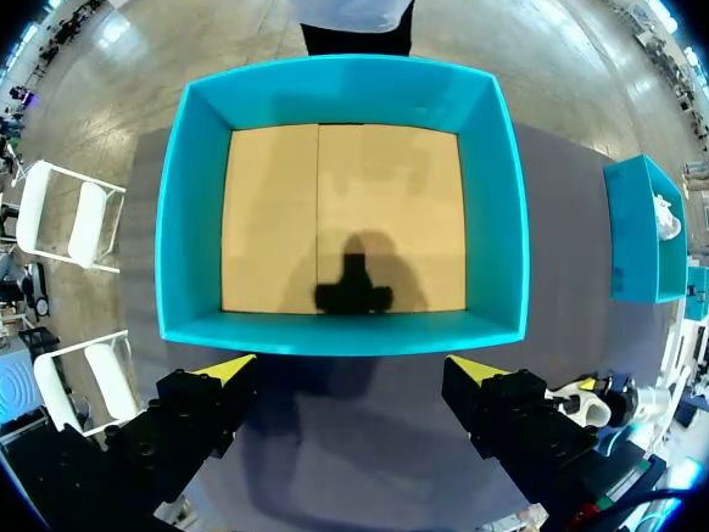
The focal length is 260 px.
- is the point at column 484, row 314 closer than 5 inches to the camera
Reply YES or NO.
= NO
- How far away from the viewer does the point at column 563, row 311 sit in inches? Digits only.
= 13.9
- Quick one: depth of the point at column 146, row 235 in inches? Digits only.
= 13.5
- Looking at this photo, what's the depth of the point at column 419, row 91 in inches? Digits only.
= 10.2
- Need depth of the point at column 391, row 352 from the camera. (Unit: inches) Digits only.
= 8.3
- the point at column 274, row 246 further than 10 inches from cam
Reply YES or NO.
= YES
- What's the straight distance from the point at column 563, row 311 over to the point at column 419, row 91 in inches? Digits only.
= 17.1
- Q: distance between the point at column 391, row 352 and the point at column 274, row 246 in inches? Digits only.
= 8.5
